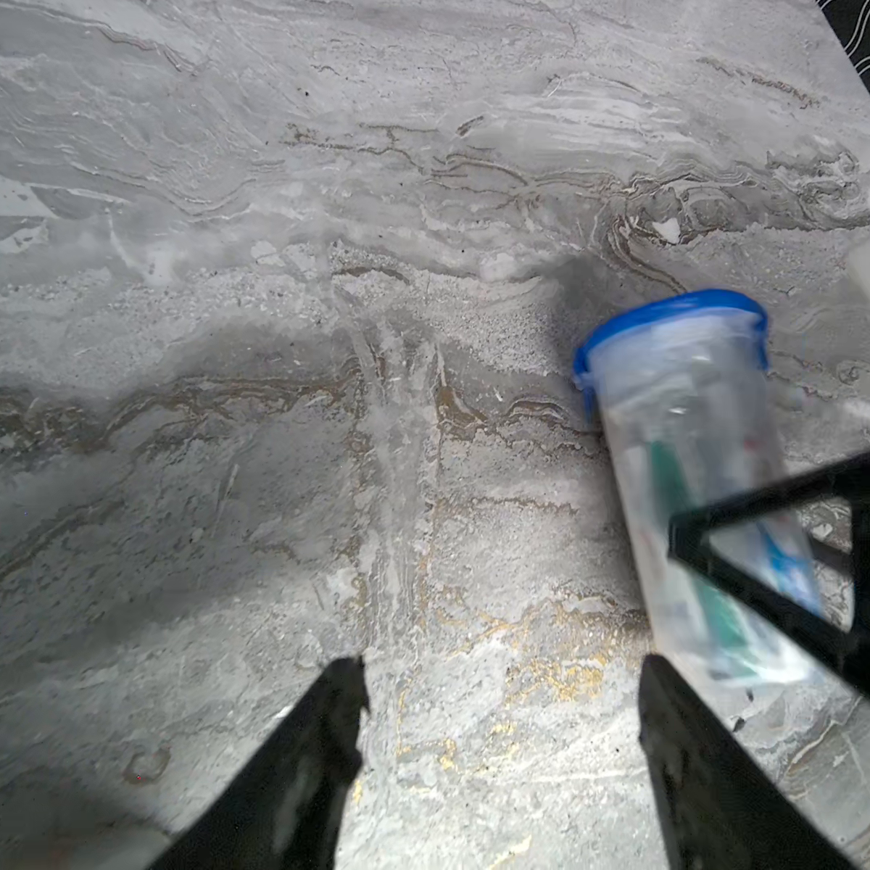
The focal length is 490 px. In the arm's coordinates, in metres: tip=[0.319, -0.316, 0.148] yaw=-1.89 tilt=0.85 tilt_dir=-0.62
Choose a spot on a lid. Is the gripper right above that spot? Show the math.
Lid: pixel (746, 303)
Where the gripper would land: (405, 633)
Gap right in the picture ≈ 0.131 m
Gap up in the picture ≈ 0.131 m
Picture right, in the arm's axes = (cos(yaw), sin(yaw)) = (cos(-1.89), sin(-1.89)) = (-0.314, -0.949)
Picture up, in the arm's axes = (-sin(yaw), cos(yaw)) = (0.949, -0.314)
Move = gap right · picture right + gap up · picture up = 0.131 · (-0.314, -0.949) + 0.131 · (0.949, -0.314) = (0.083, -0.165) m
Target = tip + move = (0.319, -0.316) + (0.083, -0.165) = (0.402, -0.481) m
Length of the move = √(0.083² + (-0.165)²) = 0.185 m
Lined up (within 0.02 m)? 0.185 ≥ 0.02, so no
